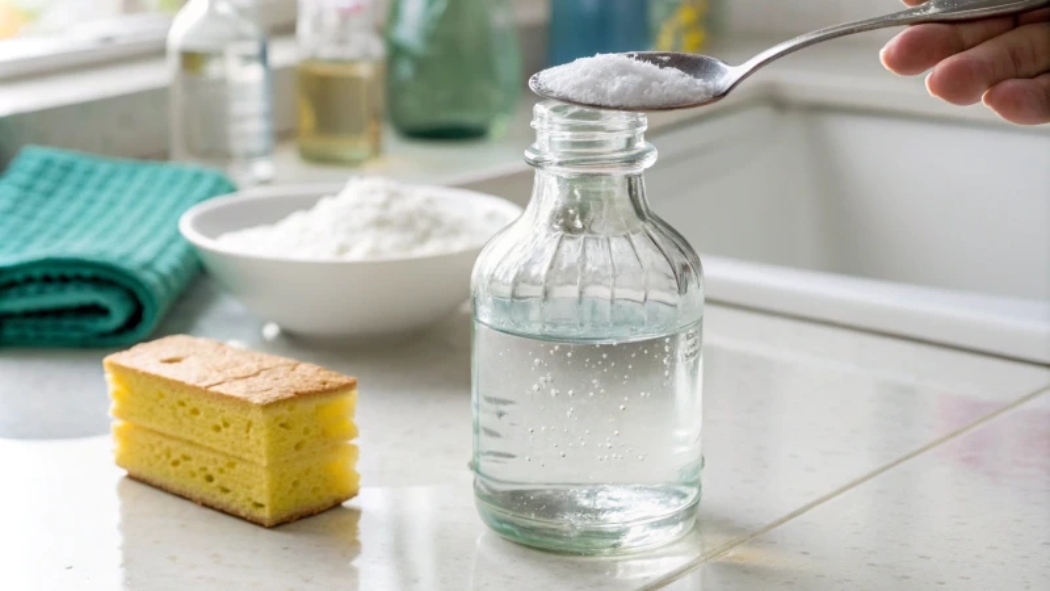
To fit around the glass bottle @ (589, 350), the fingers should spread 0.070 m.
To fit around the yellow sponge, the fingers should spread 0.052 m.
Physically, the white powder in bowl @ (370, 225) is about 0.114 m in length.
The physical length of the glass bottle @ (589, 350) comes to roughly 0.138 m.
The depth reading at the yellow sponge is 0.687 m.
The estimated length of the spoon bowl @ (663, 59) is 0.066 m.
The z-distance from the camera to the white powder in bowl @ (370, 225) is 0.845 m.
